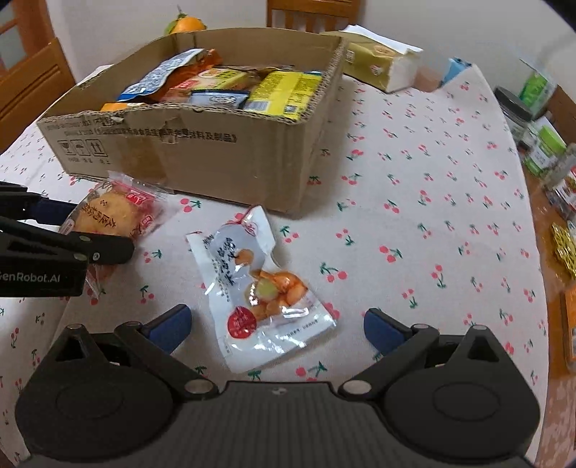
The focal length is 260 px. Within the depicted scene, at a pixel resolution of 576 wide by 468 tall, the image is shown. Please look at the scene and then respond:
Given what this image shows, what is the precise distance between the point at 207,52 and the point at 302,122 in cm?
26.8

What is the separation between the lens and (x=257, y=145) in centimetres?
13.9

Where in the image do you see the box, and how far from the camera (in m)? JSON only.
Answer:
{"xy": [223, 158], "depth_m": 0.153}

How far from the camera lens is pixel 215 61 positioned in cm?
29.5

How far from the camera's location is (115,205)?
16.5cm

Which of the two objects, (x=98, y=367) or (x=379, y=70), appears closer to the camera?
(x=98, y=367)

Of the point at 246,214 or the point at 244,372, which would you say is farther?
the point at 246,214

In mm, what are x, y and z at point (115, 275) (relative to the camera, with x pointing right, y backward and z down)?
(-116, -164, 20)

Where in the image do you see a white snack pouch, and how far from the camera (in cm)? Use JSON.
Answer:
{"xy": [259, 284], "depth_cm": 14.6}

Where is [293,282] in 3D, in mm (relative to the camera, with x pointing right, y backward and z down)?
(8, -148, 20)

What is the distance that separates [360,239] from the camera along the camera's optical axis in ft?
0.600

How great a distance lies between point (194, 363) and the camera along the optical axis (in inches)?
5.43

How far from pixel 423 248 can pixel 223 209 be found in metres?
0.152

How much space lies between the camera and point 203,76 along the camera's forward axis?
0.797 feet

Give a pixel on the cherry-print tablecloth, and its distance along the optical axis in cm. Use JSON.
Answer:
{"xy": [432, 215], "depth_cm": 19.7}

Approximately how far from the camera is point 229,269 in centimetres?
15.3

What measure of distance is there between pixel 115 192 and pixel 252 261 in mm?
120

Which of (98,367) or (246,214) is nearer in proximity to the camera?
(98,367)

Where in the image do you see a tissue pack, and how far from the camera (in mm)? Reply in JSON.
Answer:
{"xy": [378, 64], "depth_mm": 283}

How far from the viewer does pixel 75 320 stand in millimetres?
144

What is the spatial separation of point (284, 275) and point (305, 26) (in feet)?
3.884

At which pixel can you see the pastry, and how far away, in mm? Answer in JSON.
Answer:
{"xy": [115, 214], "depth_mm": 162}
